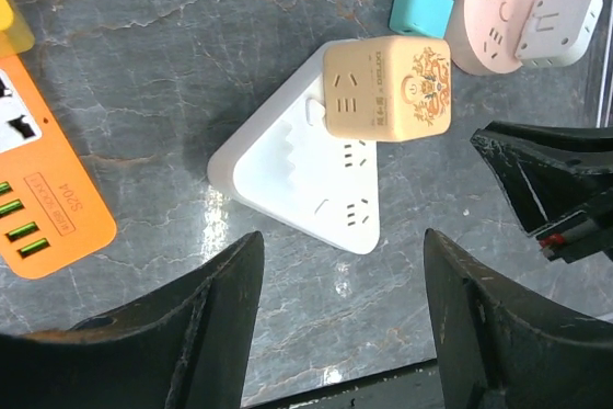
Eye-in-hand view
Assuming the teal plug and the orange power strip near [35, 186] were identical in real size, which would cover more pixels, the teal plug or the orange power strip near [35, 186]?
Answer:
the orange power strip
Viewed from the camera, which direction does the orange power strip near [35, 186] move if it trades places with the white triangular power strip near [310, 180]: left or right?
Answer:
right
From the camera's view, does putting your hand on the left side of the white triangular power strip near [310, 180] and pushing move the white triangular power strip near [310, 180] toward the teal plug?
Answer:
yes
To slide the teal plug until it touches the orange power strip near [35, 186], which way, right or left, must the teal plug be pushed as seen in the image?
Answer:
left
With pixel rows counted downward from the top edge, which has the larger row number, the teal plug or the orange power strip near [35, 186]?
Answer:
the orange power strip
